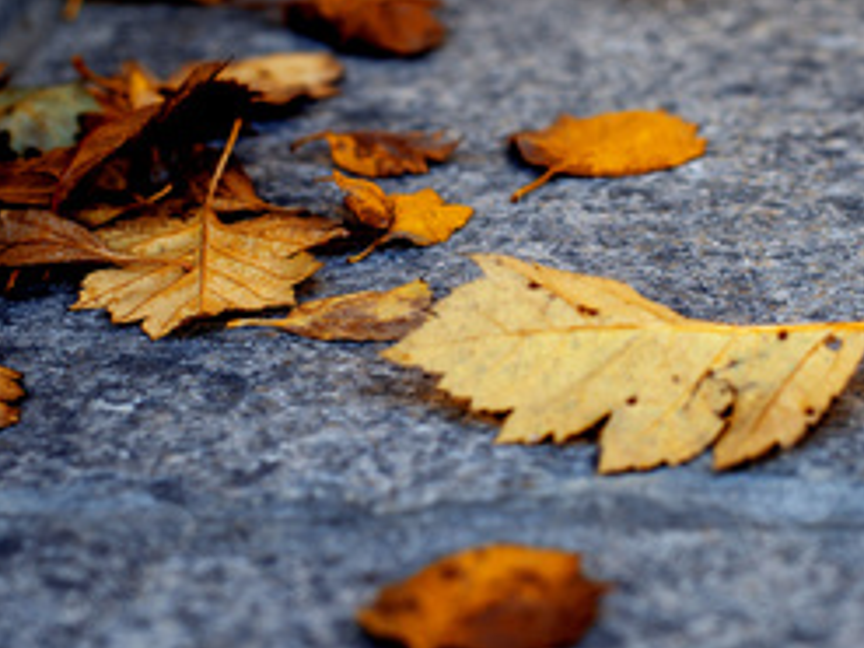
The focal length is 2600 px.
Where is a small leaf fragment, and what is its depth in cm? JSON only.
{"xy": [484, 611], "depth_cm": 33.1}
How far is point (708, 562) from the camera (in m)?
0.343
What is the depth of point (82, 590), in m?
0.339
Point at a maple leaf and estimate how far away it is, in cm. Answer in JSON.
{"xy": [645, 369], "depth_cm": 37.3}
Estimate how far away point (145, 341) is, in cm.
39.3
